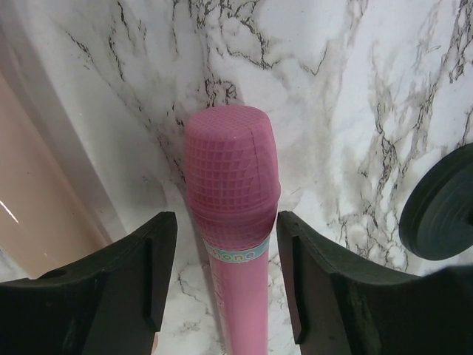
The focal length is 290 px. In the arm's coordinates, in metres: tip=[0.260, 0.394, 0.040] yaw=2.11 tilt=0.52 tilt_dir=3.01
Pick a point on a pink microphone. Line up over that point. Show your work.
Pink microphone: pixel (233, 188)
Going straight down, the gripper lands at: (226, 217)
Error right in the picture ≈ -0.003 m
Error up in the picture ≈ 0.028 m
Picture right, in the arm's axes = (cos(yaw), sin(yaw)) = (cos(2.11), sin(2.11)) = (-0.513, 0.858)
Picture up, in the arm's axes = (-sin(yaw), cos(yaw)) = (-0.858, -0.513)
Move = error right × picture right + error up × picture up = -0.003 × (-0.513, 0.858) + 0.028 × (-0.858, -0.513) = (-0.022, -0.017) m
Goal = tip + move = (0.260, 0.394) + (-0.022, -0.017) = (0.238, 0.377) m
Distance to move = √((-0.022)² + (-0.017)²) = 0.028 m
Lined up before moving (within 0.02 m)? 0.028 ≥ 0.02, so no
